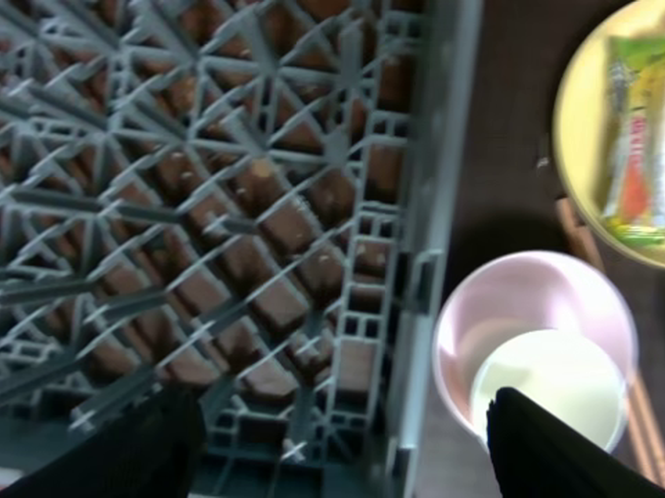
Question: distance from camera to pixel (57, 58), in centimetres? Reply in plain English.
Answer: Around 30.5 cm.

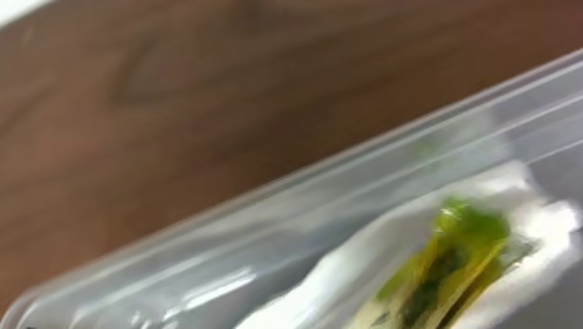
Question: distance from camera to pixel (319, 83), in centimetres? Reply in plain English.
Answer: Around 30.6 cm.

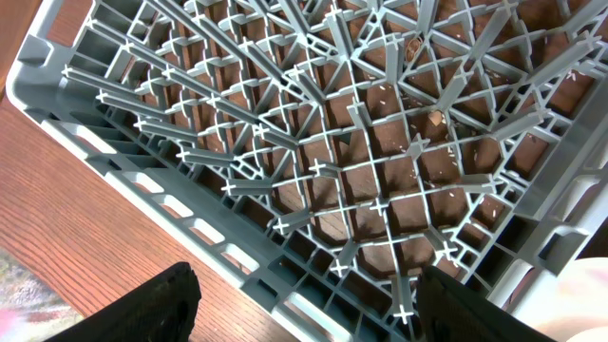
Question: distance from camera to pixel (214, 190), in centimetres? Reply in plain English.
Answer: Around 35.3 cm.

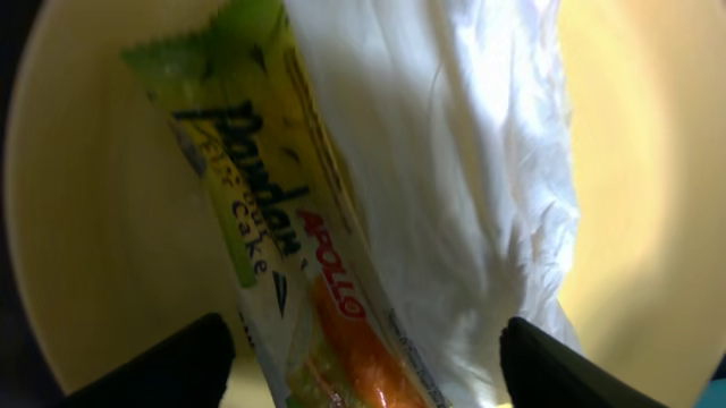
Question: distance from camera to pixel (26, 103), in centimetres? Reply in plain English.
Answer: Around 7.4 cm.

